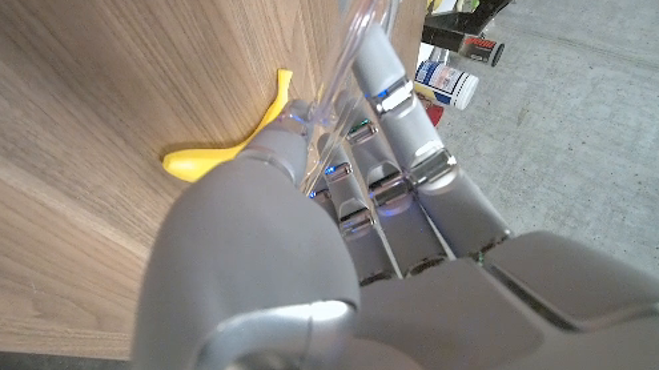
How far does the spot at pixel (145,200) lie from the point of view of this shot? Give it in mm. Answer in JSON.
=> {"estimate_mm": 264}
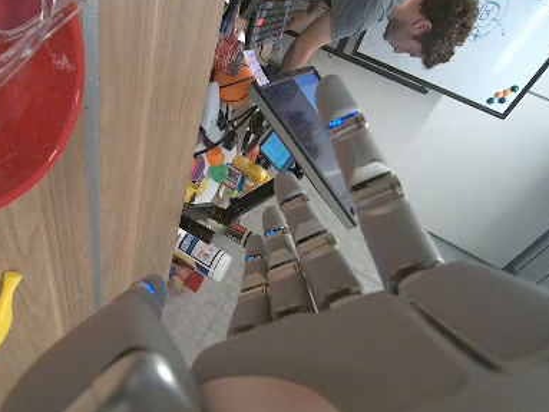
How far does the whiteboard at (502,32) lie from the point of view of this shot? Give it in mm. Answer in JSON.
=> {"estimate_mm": 1683}
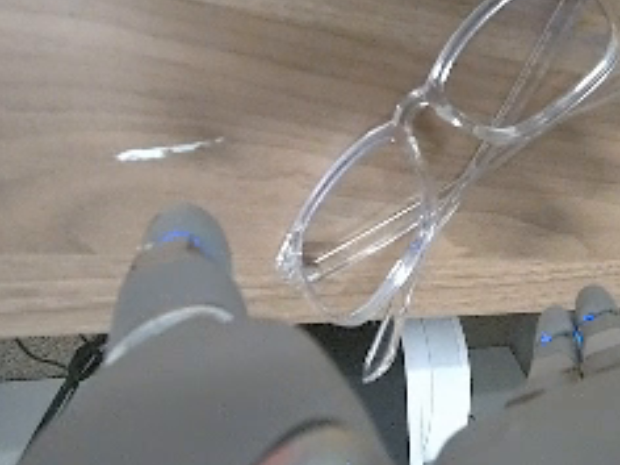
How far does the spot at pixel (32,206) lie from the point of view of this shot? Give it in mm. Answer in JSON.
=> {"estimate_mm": 195}
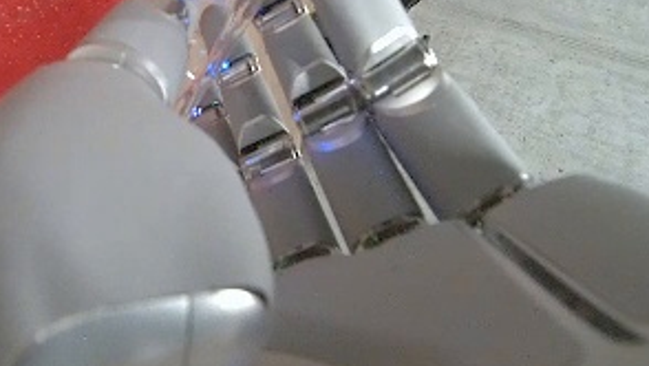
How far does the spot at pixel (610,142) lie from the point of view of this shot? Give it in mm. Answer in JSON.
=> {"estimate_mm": 1510}
